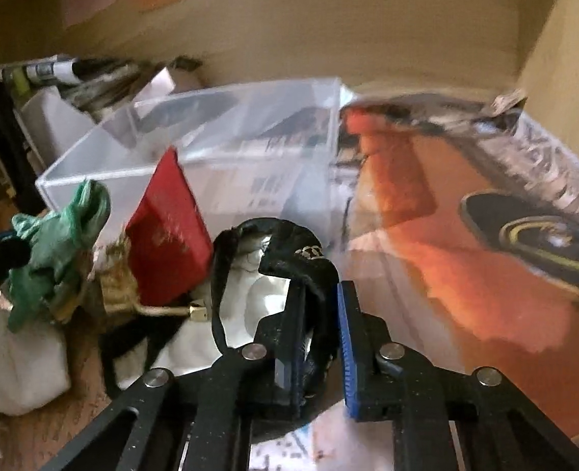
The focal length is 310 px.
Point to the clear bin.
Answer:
(225, 142)

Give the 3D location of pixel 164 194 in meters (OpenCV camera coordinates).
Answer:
(-0.070, -0.022, 0.167)

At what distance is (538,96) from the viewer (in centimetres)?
23.5

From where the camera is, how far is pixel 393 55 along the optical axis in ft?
1.052

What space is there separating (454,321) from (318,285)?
0.083m

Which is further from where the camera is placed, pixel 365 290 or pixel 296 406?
pixel 365 290

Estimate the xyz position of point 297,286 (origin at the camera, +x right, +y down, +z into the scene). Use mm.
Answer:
(3, 18, 112)

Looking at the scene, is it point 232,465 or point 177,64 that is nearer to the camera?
point 232,465

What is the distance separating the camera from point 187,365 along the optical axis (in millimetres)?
149

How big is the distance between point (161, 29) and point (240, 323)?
0.425 m

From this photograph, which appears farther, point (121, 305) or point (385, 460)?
point (121, 305)

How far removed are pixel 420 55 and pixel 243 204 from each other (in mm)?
293

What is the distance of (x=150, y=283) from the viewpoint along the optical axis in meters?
0.163

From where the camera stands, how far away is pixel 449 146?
11.18 inches

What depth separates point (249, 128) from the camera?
337mm

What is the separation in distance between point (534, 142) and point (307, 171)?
0.283 metres

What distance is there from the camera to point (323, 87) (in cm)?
27.9

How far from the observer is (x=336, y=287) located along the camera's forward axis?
0.380ft

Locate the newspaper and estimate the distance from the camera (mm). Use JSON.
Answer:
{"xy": [505, 244], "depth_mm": 180}
